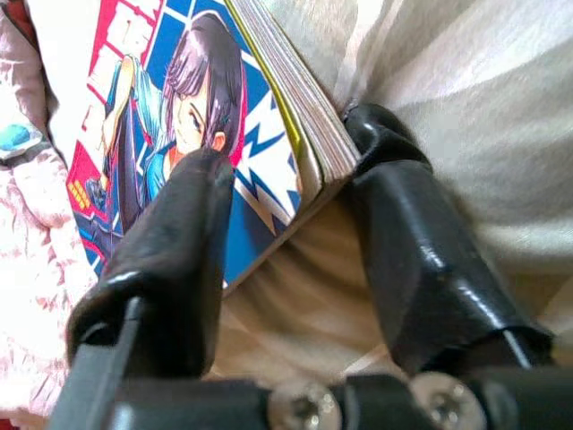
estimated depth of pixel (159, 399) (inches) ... 1.8
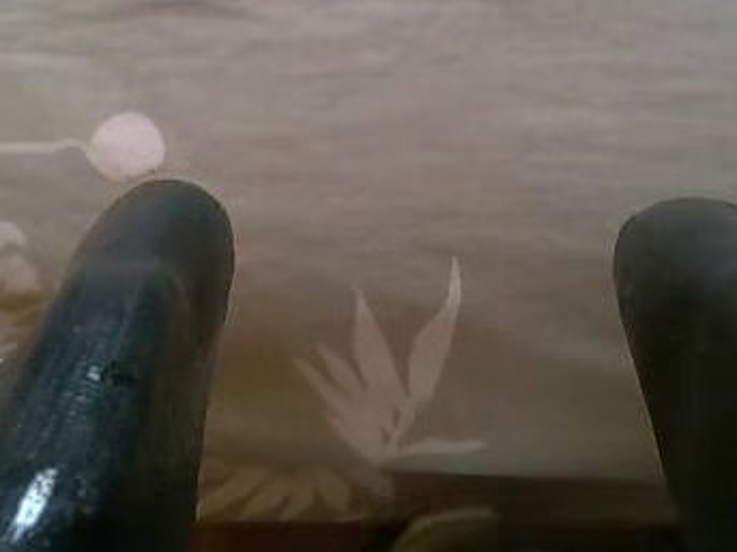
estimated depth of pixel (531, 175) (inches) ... 9.1
